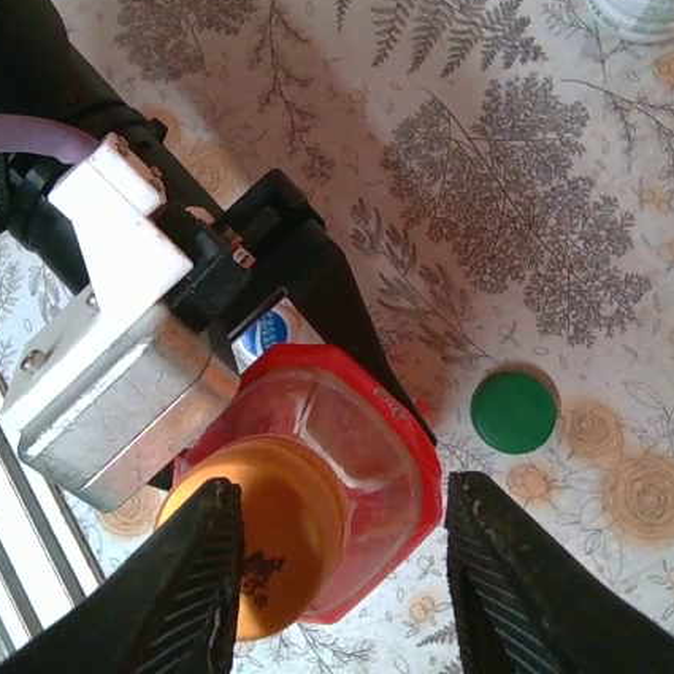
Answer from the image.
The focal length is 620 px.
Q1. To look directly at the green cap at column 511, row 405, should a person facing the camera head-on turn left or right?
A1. left

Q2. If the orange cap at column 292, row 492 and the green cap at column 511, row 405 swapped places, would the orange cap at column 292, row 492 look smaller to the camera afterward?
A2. yes

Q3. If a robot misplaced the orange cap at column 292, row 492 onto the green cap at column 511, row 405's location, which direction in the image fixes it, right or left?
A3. left

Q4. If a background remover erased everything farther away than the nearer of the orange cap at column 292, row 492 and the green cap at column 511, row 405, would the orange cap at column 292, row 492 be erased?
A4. no

